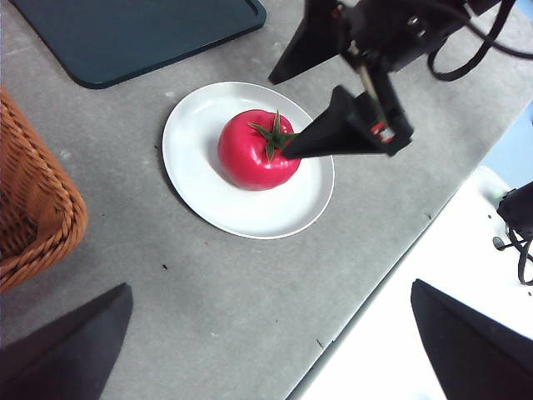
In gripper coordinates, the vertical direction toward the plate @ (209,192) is down.
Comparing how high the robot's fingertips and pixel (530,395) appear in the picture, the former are higher.
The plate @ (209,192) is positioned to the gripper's left.
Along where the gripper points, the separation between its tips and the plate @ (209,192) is 25.2 centimeters.
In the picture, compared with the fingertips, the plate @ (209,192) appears higher.
